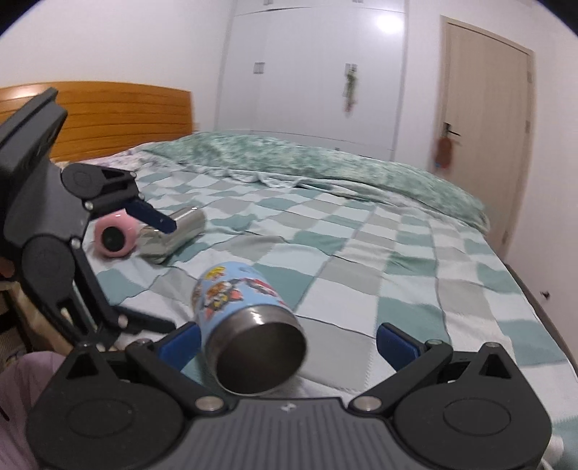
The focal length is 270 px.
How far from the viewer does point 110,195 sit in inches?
7.23

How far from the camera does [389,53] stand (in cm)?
157.1

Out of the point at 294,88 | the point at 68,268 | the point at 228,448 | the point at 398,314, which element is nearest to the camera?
the point at 228,448

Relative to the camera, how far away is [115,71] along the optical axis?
45.79 inches

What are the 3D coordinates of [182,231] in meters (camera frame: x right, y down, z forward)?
(-0.180, -0.049, 0.424)

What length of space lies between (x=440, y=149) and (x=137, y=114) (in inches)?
88.09

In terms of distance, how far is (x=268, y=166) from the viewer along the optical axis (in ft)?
3.729

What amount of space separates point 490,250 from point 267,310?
0.683 m

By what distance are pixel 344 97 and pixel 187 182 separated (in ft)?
5.318

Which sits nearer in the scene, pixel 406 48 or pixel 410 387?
pixel 410 387

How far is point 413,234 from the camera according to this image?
26.09 inches

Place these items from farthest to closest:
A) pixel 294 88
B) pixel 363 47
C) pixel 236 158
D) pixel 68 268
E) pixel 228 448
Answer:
1. pixel 294 88
2. pixel 363 47
3. pixel 236 158
4. pixel 68 268
5. pixel 228 448

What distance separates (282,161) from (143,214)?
100.2 cm

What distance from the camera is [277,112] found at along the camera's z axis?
2.117 m

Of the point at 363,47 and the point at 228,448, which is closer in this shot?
the point at 228,448

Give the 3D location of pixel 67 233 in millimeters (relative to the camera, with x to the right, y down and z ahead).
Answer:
(-152, -19, 136)

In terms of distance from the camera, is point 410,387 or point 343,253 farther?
point 343,253

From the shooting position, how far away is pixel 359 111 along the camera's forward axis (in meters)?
1.872

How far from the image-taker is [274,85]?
2.025m

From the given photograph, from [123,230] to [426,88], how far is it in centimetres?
222.9

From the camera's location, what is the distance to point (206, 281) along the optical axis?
230mm

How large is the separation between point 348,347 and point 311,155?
0.997 metres

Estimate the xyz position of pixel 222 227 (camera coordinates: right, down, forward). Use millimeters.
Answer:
(-139, -68, 540)
